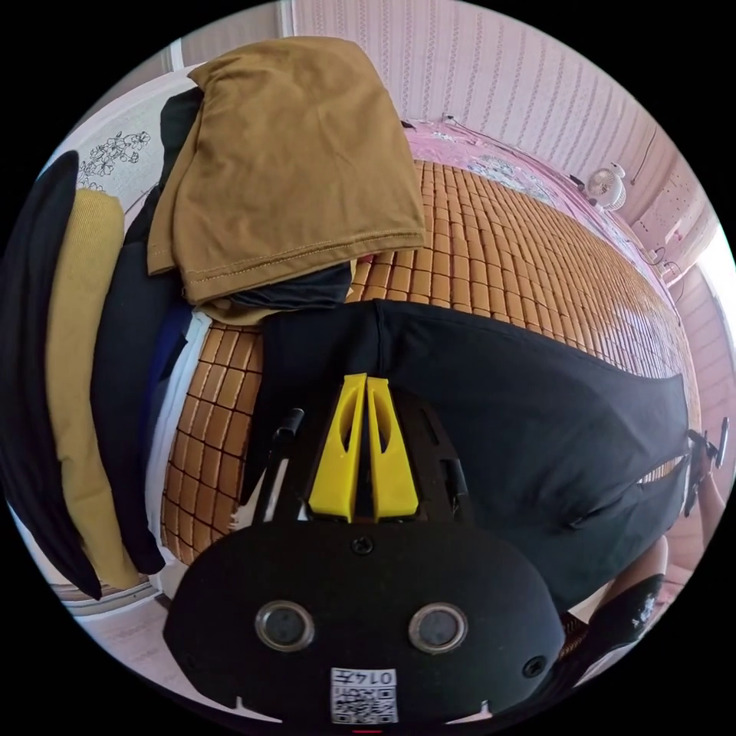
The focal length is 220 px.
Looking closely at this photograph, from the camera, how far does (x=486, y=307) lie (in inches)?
8.96

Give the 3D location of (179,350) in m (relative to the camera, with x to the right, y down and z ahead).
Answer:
(-0.171, -0.022, 0.148)

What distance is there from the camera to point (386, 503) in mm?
61

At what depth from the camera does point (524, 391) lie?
0.597ft

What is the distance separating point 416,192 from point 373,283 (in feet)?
0.378

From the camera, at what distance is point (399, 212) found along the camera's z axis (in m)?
0.179

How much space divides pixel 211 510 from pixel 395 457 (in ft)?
0.691

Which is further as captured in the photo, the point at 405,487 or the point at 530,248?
the point at 530,248

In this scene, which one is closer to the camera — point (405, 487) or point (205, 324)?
point (405, 487)

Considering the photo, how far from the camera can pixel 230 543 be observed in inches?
1.63

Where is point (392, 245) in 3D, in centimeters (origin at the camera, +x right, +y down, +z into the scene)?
(2.3, -13.2, 19.8)

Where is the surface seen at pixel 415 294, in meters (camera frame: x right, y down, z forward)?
(0.051, -0.090, 0.231)

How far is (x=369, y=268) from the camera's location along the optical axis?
0.244 meters

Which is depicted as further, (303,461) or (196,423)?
(196,423)

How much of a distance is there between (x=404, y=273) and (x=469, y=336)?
11.0 cm

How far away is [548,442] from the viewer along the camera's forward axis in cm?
16.6

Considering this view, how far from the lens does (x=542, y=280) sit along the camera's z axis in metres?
0.253

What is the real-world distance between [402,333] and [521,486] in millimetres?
187

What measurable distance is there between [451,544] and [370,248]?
218mm

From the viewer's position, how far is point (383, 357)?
7.78 inches

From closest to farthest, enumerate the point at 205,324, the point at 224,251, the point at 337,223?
the point at 224,251 < the point at 337,223 < the point at 205,324

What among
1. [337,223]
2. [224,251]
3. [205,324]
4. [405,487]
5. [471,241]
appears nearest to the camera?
[405,487]

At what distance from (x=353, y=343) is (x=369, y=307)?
4.0 cm
